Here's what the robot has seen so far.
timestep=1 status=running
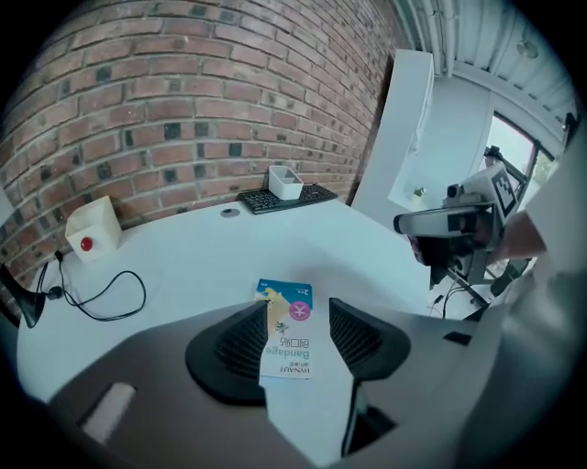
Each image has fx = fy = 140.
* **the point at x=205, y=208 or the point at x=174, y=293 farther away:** the point at x=205, y=208
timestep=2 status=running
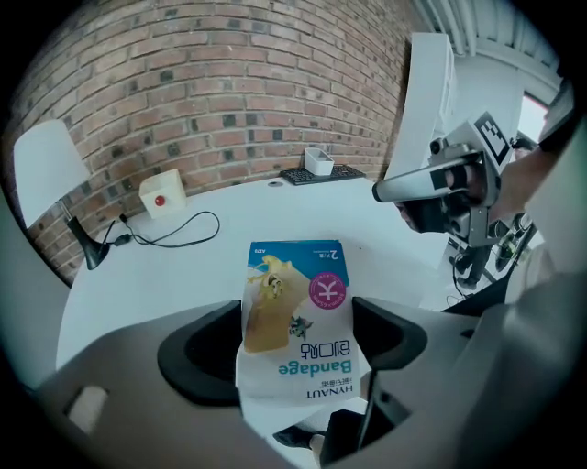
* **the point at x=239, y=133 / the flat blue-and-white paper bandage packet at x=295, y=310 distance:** 542 millimetres
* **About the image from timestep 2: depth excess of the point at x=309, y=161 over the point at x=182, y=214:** 237 millimetres
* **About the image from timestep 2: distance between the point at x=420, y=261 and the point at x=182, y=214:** 627 millimetres
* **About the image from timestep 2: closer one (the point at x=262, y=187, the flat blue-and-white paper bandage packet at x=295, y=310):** the flat blue-and-white paper bandage packet at x=295, y=310
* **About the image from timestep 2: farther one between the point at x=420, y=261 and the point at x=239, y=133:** the point at x=239, y=133
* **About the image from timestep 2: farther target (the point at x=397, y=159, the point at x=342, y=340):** the point at x=397, y=159
